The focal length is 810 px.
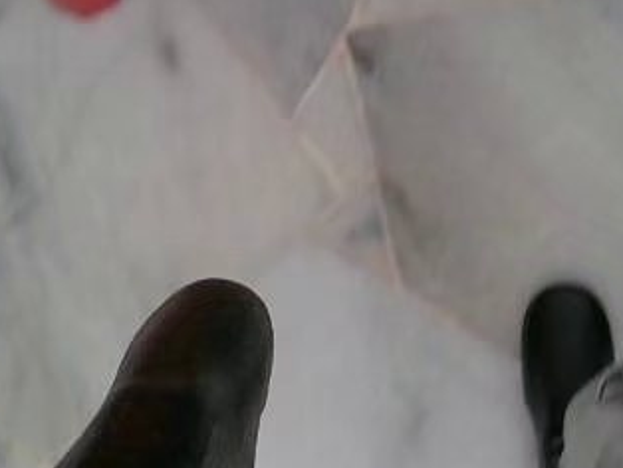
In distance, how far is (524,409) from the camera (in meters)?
0.626

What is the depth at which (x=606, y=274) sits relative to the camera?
0.618 metres

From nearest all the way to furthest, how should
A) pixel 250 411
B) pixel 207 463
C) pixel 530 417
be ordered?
pixel 207 463 → pixel 250 411 → pixel 530 417

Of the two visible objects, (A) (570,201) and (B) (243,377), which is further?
(A) (570,201)

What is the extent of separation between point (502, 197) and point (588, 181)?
0.223 feet

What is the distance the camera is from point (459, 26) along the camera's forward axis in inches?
25.47

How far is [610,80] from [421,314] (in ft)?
0.777

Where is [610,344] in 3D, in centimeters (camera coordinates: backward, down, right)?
(-60.2, 8.5, 23.1)

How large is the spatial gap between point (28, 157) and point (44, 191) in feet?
0.104

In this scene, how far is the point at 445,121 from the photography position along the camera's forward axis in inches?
25.47

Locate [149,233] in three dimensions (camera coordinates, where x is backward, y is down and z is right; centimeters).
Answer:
(-69.6, 0.1, -13.5)

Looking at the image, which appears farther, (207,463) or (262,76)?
(262,76)

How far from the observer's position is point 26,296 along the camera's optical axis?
2.356 feet

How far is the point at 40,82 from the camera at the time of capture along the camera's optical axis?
71.8 centimetres

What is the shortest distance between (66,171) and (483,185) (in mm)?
351

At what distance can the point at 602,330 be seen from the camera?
0.601 m

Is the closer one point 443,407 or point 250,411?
point 250,411

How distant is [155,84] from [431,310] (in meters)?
0.296

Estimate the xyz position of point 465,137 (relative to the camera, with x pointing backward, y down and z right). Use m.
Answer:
(-0.644, -0.076, 0.123)

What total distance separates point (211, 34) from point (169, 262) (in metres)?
0.191

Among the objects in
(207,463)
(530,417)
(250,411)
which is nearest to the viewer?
(207,463)

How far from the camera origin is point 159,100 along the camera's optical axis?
27.38 inches

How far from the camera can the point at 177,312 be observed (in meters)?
0.097
